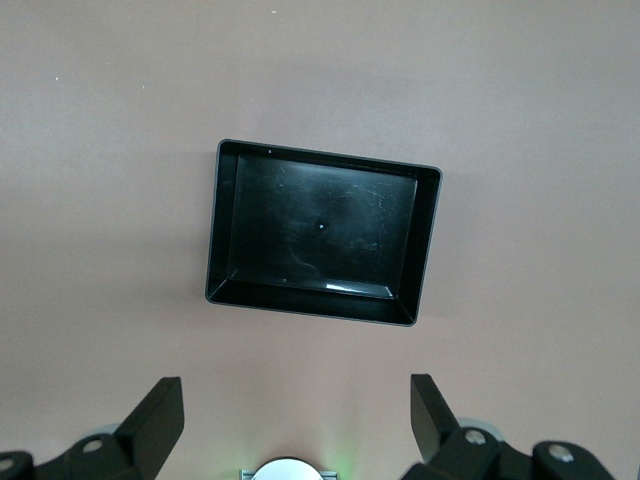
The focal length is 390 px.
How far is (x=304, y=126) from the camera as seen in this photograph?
63.5cm

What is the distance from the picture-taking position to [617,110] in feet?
2.073

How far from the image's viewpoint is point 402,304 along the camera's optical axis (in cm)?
64.7

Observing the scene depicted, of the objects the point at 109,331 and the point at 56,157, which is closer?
the point at 56,157

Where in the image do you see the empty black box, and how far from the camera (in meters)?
(229, 220), 0.636 meters

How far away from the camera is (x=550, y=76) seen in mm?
623

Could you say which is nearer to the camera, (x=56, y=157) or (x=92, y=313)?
(x=56, y=157)

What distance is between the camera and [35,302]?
0.682 meters

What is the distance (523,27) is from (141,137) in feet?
2.109

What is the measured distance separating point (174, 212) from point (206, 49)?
27.0 cm

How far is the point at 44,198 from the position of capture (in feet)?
2.134

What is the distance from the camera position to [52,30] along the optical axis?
1.996 feet

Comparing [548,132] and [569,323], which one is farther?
[569,323]

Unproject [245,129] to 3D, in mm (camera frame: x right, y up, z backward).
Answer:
(-127, 184, -636)

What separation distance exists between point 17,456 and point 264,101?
601mm

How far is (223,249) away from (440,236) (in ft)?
1.203

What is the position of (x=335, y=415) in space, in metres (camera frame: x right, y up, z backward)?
(0.024, -0.326, -0.723)

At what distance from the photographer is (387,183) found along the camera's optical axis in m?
0.653
